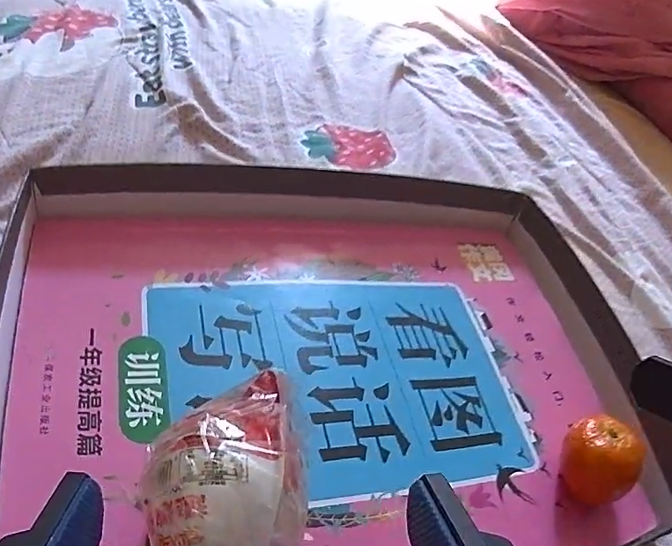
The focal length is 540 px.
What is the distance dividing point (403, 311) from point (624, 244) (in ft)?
0.797

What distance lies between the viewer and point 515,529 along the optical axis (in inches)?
7.86

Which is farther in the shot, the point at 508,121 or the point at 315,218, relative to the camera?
the point at 508,121

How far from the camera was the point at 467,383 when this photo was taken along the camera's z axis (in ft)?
0.825

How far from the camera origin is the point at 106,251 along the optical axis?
249 millimetres

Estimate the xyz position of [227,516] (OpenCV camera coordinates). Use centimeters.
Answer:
(-2.7, 6.3, 12.9)

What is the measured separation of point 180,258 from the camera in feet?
0.853

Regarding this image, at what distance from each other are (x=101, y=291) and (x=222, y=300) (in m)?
0.056

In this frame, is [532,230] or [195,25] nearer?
[532,230]

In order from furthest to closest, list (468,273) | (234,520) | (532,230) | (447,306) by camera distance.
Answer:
1. (532,230)
2. (468,273)
3. (447,306)
4. (234,520)

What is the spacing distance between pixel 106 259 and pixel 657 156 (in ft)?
2.209

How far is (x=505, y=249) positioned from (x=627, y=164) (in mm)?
266

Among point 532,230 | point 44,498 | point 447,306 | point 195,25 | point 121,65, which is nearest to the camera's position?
point 44,498

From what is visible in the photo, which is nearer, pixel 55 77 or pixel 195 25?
pixel 55 77

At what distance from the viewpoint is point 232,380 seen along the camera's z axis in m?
0.217

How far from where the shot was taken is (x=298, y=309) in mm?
255

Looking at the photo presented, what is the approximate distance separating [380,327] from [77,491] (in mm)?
183

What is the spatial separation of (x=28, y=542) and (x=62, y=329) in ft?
0.495

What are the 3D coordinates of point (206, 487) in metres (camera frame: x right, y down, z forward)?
(-0.033, 0.056, 0.132)

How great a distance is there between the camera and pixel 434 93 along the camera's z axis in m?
0.484

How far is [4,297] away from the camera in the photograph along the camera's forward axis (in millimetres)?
195

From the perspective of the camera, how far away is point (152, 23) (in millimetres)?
438

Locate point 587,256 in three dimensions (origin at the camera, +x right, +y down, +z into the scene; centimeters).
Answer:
(18.7, -1.6, 37.6)
